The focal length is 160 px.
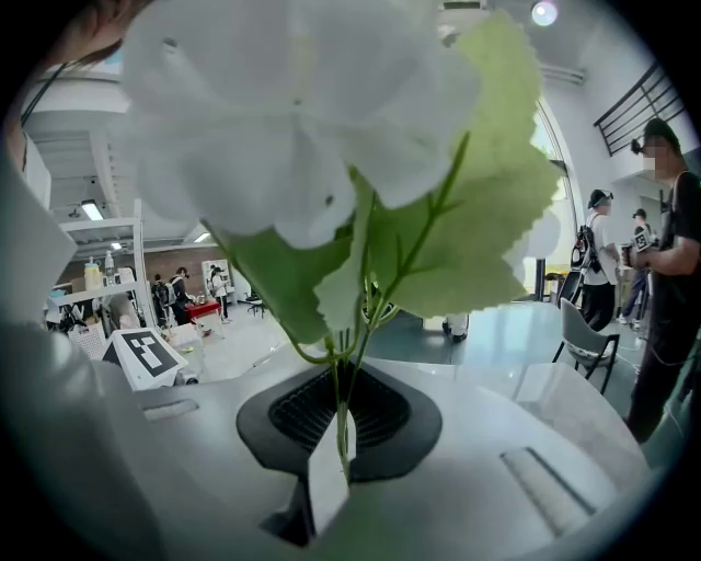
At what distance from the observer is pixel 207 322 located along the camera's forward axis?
128.25 inches

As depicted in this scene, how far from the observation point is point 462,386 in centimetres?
37.6

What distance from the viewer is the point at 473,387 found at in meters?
0.358

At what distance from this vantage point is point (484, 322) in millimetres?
2125

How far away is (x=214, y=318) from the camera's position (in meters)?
3.164

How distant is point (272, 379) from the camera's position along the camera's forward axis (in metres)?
0.502

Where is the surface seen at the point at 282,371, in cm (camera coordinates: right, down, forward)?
(-24.7, 36.0, 54.6)

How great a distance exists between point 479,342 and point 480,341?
37 millimetres

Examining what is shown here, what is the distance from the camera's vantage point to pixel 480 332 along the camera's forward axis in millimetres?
1902

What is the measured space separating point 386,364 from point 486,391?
0.338 meters

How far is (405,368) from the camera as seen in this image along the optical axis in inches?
20.14

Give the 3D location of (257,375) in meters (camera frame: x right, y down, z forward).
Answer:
(-0.338, 0.375, 0.524)

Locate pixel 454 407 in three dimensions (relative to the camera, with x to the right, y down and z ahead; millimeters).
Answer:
(272, 338, 317)

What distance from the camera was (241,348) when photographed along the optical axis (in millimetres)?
2612
